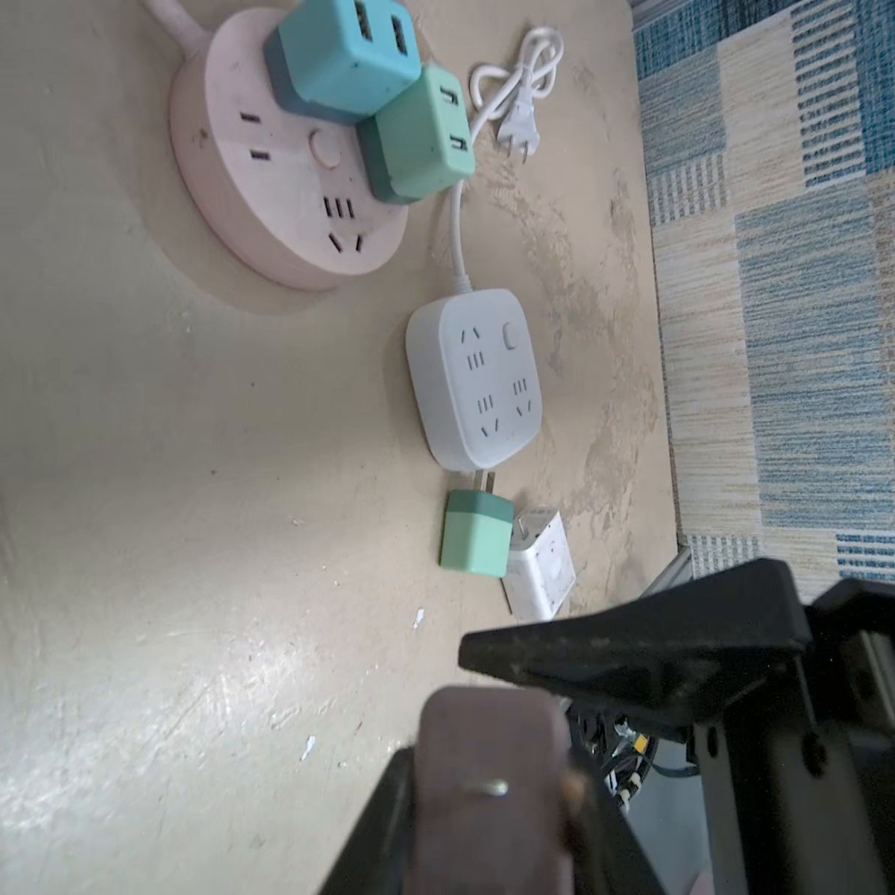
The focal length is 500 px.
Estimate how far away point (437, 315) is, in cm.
27.7
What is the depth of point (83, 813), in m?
0.161
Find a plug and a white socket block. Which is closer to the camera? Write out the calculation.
Plug: at (339, 54), depth ≈ 17.5 cm
White socket block: at (469, 337), depth ≈ 29.1 cm
Comparison: 17.5 < 29.1
Closer: plug
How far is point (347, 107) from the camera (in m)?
0.207
